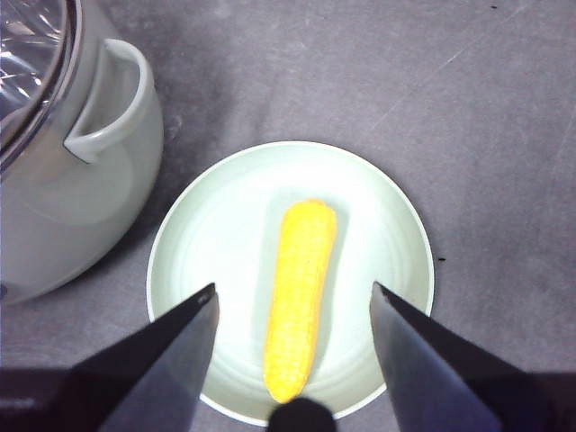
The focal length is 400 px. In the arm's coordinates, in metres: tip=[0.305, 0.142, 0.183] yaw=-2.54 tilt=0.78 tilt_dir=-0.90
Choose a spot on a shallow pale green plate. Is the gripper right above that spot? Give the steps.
Shallow pale green plate: pixel (215, 234)
Spot straight below the gripper: (306, 340)
Offset right in the picture ≈ -0.073 m
Offset up in the picture ≈ 0.083 m
Picture right, in the arm's axes = (cos(yaw), sin(yaw)) = (cos(-2.54), sin(-2.54)) = (-0.824, -0.566)
Picture up, in the arm's axes = (-sin(yaw), cos(yaw)) = (0.566, -0.824)
Move = offset right × picture right + offset up × picture up = -0.073 × (-0.824, -0.566) + 0.083 × (0.566, -0.824) = (0.107, -0.027) m
New position = tip + move = (0.305, 0.142) + (0.107, -0.027) = (0.412, 0.115) m
Distance to move = √(0.107² + (-0.027)²) = 0.110 m
Lined up (within 0.02 m)? 0.110 ≥ 0.02, so no
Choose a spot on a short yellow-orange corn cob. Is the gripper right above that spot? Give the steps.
Short yellow-orange corn cob: pixel (300, 297)
Spot straight below the gripper: (306, 340)
Offset right in the picture ≈ -0.005 m
Offset up in the picture ≈ 0.026 m
Picture right, in the arm's axes = (cos(yaw), sin(yaw)) = (cos(-2.54), sin(-2.54)) = (-0.824, -0.566)
Picture up, in the arm's axes = (-sin(yaw), cos(yaw)) = (0.566, -0.824)
Move = offset right × picture right + offset up × picture up = -0.005 × (-0.824, -0.566) + 0.026 × (0.566, -0.824) = (0.019, -0.019) m
New position = tip + move = (0.305, 0.142) + (0.019, -0.019) = (0.324, 0.123) m
Distance to move = √(0.019² + (-0.019)²) = 0.027 m
Lined up (within 0.02 m)? 0.027 ≥ 0.02, so no
